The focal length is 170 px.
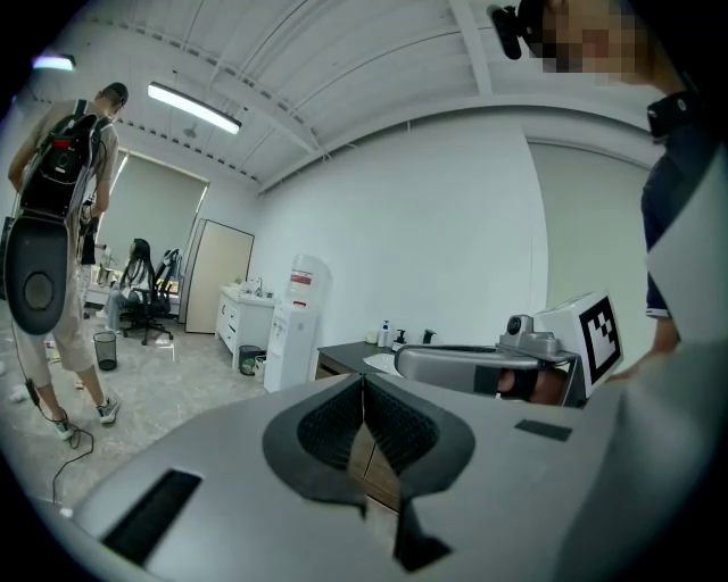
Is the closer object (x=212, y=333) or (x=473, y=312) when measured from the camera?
(x=473, y=312)

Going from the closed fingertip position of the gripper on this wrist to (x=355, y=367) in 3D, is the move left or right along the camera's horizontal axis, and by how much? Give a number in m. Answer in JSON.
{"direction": "left", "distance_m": 0.037}

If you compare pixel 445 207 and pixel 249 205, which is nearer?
pixel 445 207

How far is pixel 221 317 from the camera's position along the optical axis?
201.6cm

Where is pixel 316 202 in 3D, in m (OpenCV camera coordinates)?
(-0.555, -1.044, 1.945)

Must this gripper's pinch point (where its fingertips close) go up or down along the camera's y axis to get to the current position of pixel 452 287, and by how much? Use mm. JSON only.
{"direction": "up", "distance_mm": 59}

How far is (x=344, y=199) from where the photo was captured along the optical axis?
166.9 cm

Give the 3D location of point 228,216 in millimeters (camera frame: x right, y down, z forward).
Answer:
(-2630, -1406, 2731)

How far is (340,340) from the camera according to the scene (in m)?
1.394

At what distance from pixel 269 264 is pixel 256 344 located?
118.9cm

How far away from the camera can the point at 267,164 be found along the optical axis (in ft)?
8.009

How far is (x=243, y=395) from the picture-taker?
4.074ft

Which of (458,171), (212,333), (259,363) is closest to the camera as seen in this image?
(458,171)

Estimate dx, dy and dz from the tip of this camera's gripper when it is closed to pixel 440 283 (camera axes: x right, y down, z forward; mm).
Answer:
(488, -81, 919)

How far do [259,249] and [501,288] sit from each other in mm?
3246

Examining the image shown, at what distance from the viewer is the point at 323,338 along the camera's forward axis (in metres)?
1.504

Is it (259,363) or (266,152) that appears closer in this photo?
(259,363)

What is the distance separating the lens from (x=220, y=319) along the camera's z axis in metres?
2.045

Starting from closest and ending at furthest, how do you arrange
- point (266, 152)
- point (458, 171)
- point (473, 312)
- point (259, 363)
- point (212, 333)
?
1. point (473, 312)
2. point (458, 171)
3. point (259, 363)
4. point (266, 152)
5. point (212, 333)

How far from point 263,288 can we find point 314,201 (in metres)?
1.443

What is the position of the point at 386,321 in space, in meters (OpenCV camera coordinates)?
(0.163, 0.226, 1.146)

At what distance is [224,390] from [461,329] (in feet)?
6.567

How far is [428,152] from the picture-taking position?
1206 mm

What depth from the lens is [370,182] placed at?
150.8 centimetres

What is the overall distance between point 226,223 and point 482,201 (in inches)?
155.26

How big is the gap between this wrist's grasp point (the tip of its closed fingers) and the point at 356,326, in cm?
124.3

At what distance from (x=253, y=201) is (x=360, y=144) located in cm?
268.3
